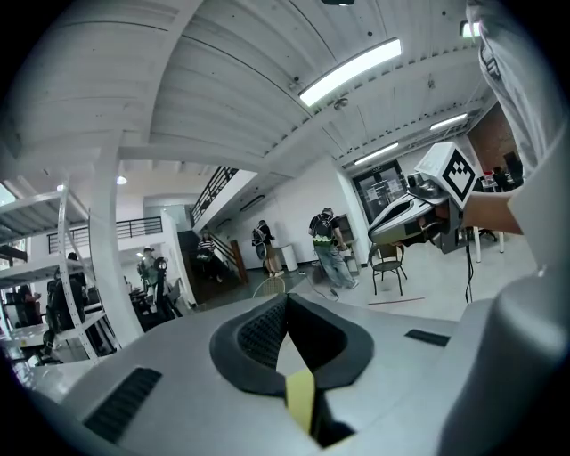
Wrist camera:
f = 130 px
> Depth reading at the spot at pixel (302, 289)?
2.48 meters.
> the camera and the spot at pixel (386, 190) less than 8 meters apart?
Yes.
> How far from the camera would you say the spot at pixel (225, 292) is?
3.03 meters.
